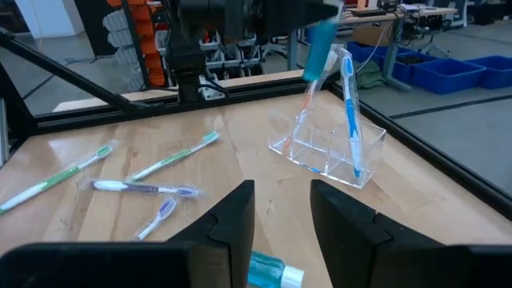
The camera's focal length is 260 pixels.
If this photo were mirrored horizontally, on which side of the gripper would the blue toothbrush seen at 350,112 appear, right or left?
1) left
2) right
1
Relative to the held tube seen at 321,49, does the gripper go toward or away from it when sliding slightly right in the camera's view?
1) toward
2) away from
1
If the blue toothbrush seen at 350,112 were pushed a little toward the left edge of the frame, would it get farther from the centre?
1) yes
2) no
2
